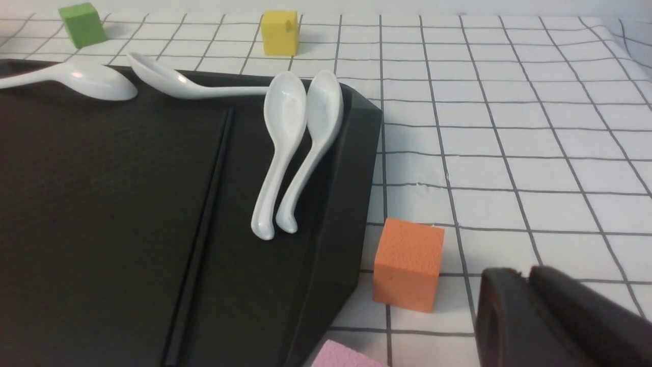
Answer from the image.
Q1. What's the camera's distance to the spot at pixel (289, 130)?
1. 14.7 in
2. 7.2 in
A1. 1

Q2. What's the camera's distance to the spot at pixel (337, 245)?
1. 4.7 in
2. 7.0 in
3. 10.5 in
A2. 3

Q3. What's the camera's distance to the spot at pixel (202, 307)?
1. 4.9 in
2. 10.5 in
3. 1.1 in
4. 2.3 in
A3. 2

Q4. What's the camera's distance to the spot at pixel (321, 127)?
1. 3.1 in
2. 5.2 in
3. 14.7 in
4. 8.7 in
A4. 3

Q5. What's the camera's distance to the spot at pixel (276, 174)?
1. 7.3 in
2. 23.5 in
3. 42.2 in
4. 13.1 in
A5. 4

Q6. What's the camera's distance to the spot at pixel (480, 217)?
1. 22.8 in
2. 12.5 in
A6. 2

